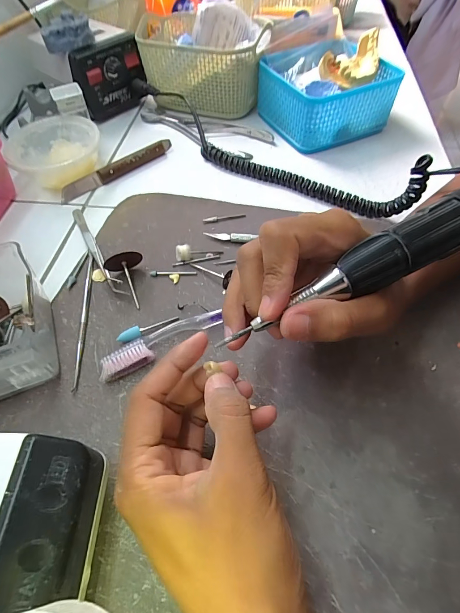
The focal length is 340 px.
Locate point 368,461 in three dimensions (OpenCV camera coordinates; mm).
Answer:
(85, 96, 214)

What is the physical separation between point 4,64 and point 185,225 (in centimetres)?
56.8

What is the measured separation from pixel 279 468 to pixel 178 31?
0.582 meters

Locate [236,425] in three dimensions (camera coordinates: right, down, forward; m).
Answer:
(0.003, 0.053, 0.150)

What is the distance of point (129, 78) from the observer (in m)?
0.458

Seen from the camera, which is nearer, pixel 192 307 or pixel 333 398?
pixel 333 398

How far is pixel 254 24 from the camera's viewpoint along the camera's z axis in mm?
447

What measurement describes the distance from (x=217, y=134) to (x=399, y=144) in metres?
0.223

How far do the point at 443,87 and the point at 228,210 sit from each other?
74.31 inches

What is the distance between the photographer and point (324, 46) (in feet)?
1.444

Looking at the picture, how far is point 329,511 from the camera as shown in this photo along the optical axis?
19.8 centimetres

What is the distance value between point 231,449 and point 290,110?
389mm

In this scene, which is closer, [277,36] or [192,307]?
[192,307]

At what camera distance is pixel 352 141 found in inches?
16.68

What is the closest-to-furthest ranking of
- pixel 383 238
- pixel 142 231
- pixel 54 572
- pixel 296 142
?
pixel 54 572 → pixel 383 238 → pixel 142 231 → pixel 296 142

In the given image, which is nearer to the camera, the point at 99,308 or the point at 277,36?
the point at 99,308

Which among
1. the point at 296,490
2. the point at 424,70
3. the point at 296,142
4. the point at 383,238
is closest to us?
the point at 383,238

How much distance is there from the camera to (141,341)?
0.824ft

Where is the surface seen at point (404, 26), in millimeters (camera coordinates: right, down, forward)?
(714, -1155, 1434)

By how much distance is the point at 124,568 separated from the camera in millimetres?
184

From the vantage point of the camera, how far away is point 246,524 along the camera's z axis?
128 millimetres

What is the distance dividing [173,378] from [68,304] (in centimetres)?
16.4

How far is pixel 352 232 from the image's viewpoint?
183 mm
